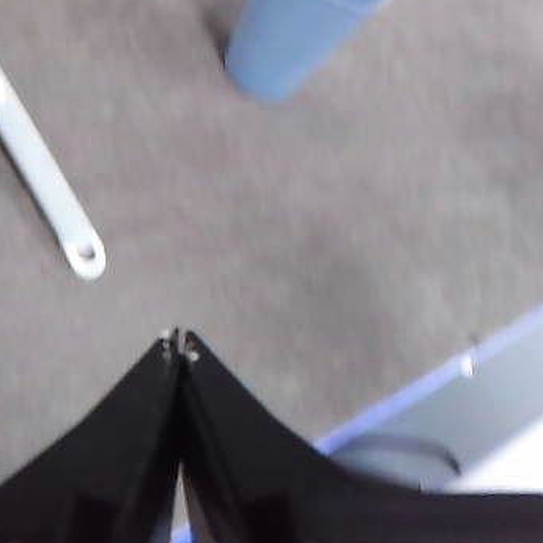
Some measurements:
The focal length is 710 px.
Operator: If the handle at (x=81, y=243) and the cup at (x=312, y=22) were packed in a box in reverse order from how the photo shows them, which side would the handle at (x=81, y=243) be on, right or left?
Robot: Right
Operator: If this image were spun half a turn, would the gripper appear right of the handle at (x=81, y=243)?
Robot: No
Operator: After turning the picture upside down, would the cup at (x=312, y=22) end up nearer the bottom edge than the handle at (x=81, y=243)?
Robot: Yes
